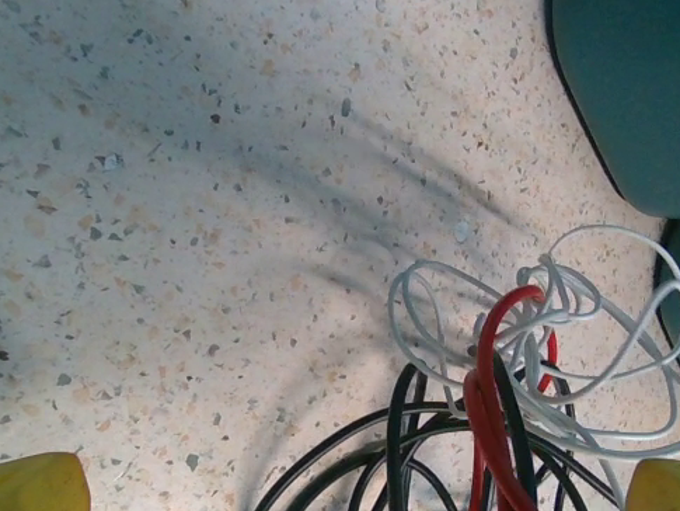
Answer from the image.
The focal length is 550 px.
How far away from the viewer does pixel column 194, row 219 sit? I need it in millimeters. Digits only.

133

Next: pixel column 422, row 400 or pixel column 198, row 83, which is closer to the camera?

pixel column 198, row 83

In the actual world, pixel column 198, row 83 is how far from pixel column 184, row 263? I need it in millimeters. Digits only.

43

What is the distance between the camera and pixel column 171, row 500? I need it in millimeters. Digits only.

133

